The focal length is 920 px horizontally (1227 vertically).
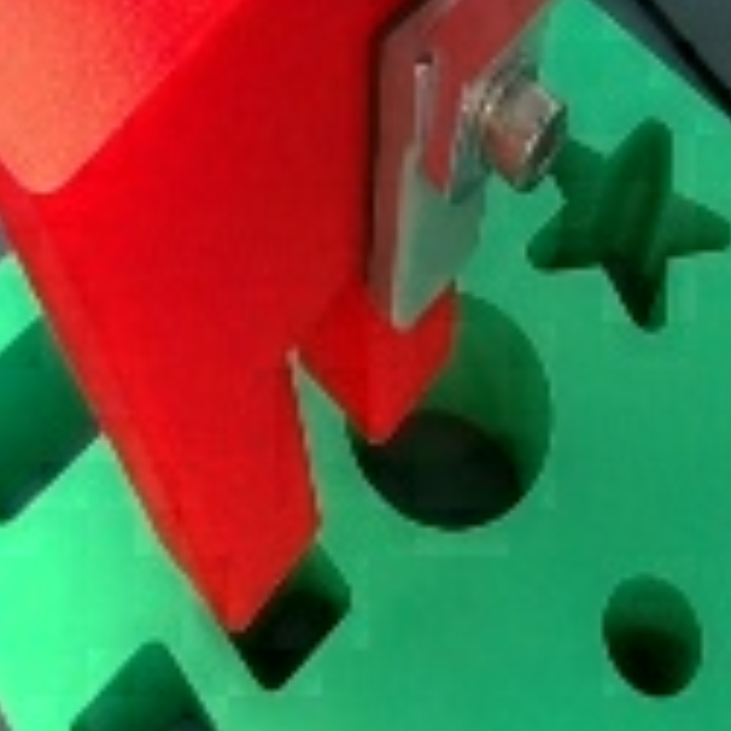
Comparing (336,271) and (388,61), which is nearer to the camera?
(388,61)

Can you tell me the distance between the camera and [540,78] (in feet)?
0.92

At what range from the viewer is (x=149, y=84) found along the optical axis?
9.6cm

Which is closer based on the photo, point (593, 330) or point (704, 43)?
point (593, 330)

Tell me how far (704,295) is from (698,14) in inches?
5.24

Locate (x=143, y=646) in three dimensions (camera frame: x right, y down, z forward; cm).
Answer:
(-5.2, 4.9, 21.0)

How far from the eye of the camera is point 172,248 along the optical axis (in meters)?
0.11

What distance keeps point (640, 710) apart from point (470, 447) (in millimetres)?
91

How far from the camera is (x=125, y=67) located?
0.10 meters

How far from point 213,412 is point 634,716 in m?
0.12

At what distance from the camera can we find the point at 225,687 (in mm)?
206

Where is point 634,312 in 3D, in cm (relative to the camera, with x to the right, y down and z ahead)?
(8.6, -1.3, 29.9)

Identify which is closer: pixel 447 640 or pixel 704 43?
pixel 447 640

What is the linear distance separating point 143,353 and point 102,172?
2.6cm

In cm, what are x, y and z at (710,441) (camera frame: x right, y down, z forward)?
(8.5, 1.4, 23.1)

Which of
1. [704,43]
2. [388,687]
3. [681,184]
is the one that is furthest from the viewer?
[704,43]

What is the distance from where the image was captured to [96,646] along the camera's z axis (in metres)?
0.21

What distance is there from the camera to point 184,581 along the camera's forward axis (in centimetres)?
21.5

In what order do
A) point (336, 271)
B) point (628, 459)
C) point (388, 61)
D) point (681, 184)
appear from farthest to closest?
point (681, 184), point (628, 459), point (336, 271), point (388, 61)

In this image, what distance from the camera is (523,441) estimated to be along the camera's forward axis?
0.866ft

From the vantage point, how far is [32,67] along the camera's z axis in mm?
98

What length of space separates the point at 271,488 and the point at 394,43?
0.07 m

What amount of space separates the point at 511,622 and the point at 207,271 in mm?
121
